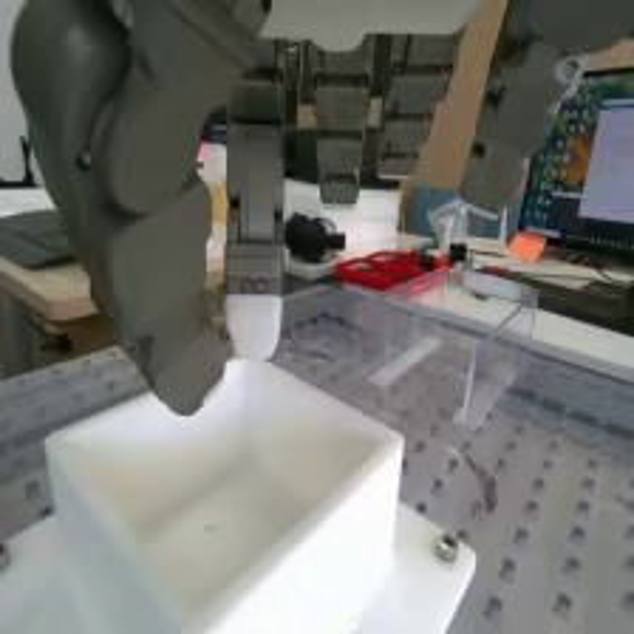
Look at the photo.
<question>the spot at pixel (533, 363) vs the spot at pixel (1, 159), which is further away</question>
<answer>the spot at pixel (1, 159)</answer>
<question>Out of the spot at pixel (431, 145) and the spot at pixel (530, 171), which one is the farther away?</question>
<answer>the spot at pixel (431, 145)</answer>
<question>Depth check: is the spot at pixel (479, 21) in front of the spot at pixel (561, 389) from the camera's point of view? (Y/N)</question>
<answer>N</answer>
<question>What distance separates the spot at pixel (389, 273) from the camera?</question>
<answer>0.933 m</answer>
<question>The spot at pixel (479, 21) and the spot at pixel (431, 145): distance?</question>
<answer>0.654 m</answer>
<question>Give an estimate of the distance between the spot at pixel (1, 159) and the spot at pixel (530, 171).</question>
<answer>2.088 m</answer>
